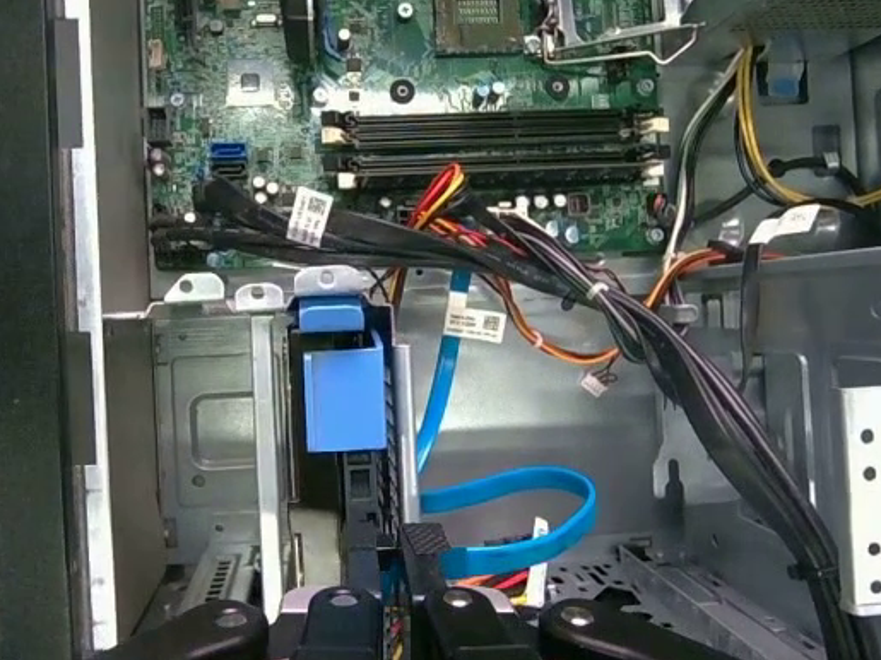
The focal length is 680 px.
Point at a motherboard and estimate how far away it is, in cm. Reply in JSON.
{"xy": [354, 35], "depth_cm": 32.2}
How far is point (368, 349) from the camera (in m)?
0.18
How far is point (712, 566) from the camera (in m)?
0.31
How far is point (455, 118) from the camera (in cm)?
31.5
